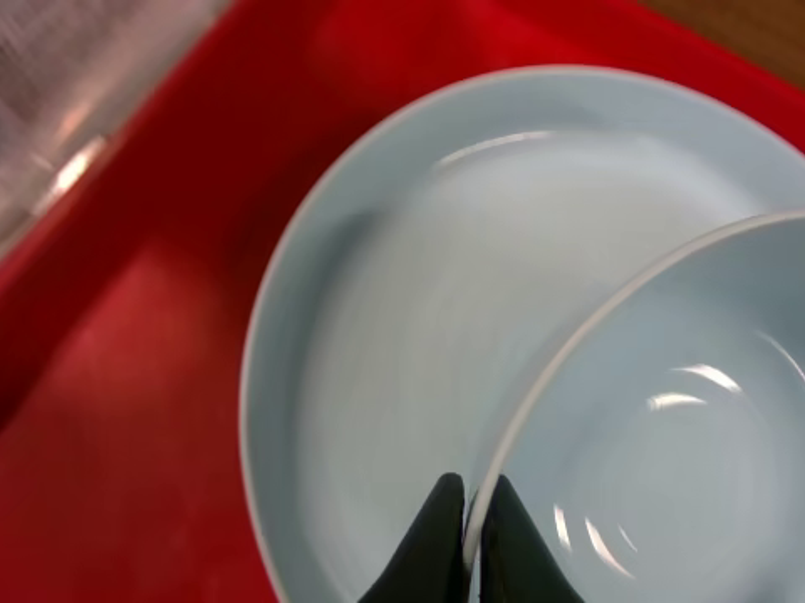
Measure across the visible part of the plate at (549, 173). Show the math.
Real size ≈ 16.5 cm
Edges: (243, 461), (700, 95)
Apparent size = √((700 - 243)² + (461 - 95)²) = 585 px
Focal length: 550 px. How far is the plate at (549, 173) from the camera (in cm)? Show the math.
Distance from the camera = focal length × real size / apparent size = 550 × 16.5 / 585 = 15.5 cm
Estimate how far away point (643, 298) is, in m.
0.15
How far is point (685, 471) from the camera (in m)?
0.14
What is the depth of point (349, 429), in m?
0.13
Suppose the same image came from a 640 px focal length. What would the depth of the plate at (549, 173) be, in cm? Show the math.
Distance from the camera = focal length × real size / apparent size = 640 × 16.5 / 585 = 18.1 cm
